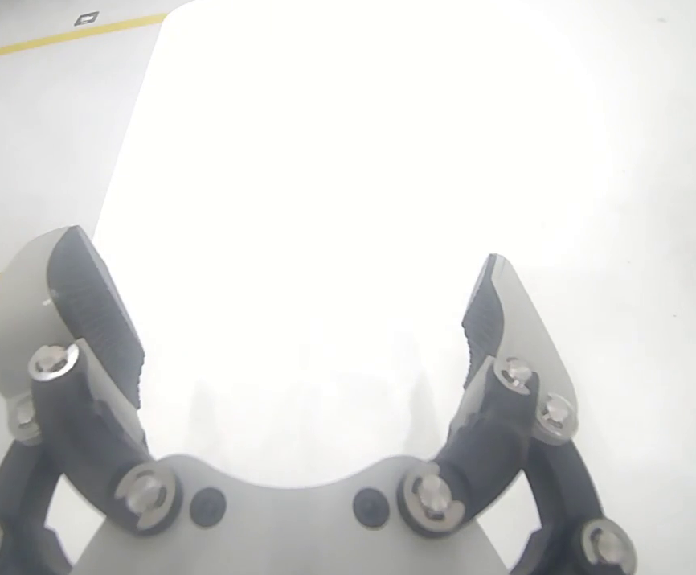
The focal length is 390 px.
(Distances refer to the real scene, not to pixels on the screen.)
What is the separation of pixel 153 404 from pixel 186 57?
1.179 feet

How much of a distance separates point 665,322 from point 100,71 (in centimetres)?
208.6

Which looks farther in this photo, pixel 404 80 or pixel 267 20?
pixel 267 20

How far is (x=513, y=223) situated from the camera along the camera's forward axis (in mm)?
263

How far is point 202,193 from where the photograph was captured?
0.284m

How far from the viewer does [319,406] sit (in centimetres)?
21.3

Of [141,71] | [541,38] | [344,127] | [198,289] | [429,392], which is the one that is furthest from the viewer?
[141,71]

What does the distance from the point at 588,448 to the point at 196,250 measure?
250mm

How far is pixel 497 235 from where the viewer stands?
0.259 meters

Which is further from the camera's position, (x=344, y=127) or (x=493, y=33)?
(x=493, y=33)

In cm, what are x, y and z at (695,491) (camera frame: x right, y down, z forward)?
(15.9, 9.3, 19.2)

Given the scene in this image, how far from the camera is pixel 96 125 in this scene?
4.387 feet

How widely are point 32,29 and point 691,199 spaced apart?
112.58 inches

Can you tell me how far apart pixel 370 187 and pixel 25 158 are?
1.667 m

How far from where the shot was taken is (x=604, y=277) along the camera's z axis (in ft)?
0.796

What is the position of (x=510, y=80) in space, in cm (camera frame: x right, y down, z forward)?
(14.2, -17.9, 33.0)

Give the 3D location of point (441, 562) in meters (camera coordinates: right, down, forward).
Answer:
(0.014, 0.041, 0.063)

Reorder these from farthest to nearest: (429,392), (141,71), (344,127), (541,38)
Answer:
1. (141,71)
2. (541,38)
3. (344,127)
4. (429,392)

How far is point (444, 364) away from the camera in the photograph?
22.2cm

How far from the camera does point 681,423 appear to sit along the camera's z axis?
0.206 metres

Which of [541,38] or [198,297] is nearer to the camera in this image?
[198,297]

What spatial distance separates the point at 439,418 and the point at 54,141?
1.748 meters

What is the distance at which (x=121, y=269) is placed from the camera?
253 millimetres
